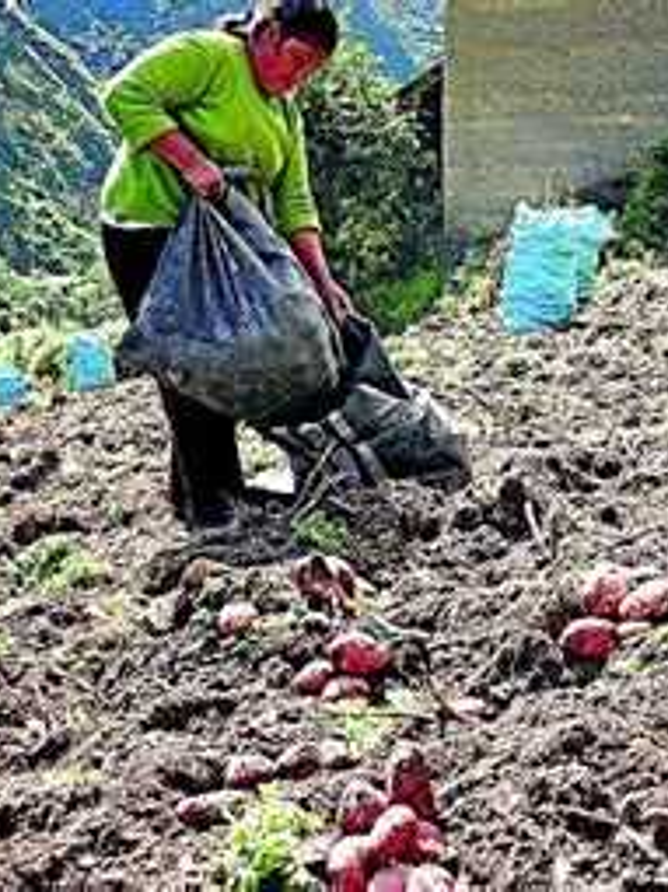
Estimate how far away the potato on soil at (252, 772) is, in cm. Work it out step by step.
Edge pixels: (222, 772), (275, 772)
Real size ~ 9.3 cm
Apparent size = 275 - 222 = 53 px
Focal length ~ 1500 px
Distance from the camera = focal length * real size / apparent size = 1500 * 9.3 / 53 = 263.2 cm
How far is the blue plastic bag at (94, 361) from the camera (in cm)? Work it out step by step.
Edge pixels: (89, 333), (89, 390)
Real size ~ 37.5 cm
Apparent size = 390 - 333 = 57 px
Distance from the camera = focal length * real size / apparent size = 1500 * 37.5 / 57 = 986.8 cm
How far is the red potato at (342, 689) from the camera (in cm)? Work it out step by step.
Edge pixels: (320, 691), (371, 687)
Real size ~ 10.0 cm
Apparent size = sqrt((371 - 320)**2 + (691 - 687)**2) = 51 px
Distance from the camera = focal length * real size / apparent size = 1500 * 10.0 / 51 = 294.1 cm
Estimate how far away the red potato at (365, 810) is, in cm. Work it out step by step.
Edge pixels: (359, 779), (359, 834)
Real size ~ 8.5 cm
Apparent size = 834 - 779 = 55 px
Distance from the camera = focal length * real size / apparent size = 1500 * 8.5 / 55 = 231.8 cm
